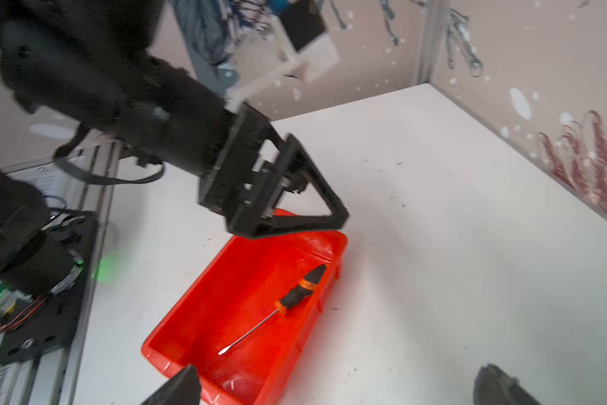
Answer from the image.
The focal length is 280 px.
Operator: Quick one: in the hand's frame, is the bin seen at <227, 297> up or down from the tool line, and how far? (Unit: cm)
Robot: In the gripper's own frame, the vertical correction needed to align with the bin seen at <227, 297> is 15.4 cm down.
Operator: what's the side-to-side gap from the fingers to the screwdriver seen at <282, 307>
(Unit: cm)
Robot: The lateral move that lines the hand up with the screwdriver seen at <282, 307> is 6.4 cm to the left.
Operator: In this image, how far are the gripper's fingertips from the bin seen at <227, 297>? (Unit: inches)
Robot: Measured from the fingertips, the bin seen at <227, 297> is 11.7 in away.
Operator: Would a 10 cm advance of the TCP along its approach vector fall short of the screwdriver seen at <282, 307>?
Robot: Yes.
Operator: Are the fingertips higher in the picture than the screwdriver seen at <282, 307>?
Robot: No.
